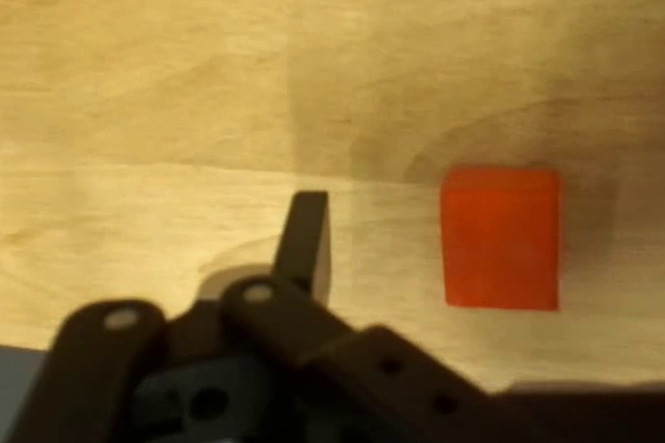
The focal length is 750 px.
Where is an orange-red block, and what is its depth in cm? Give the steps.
Position in the image: (497, 200)
Opposite edges: (497, 307), (501, 168)
Apparent size = sqrt((501 - 497)**2 + (307 - 168)**2) = 139 px
Physical size ~ 3.4 cm
Distance from the camera = focal length * physical size / apparent size = 750 * 3.4 / 139 = 18.3 cm
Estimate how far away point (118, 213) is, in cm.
21.7
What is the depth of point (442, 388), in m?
0.087
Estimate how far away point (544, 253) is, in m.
0.175
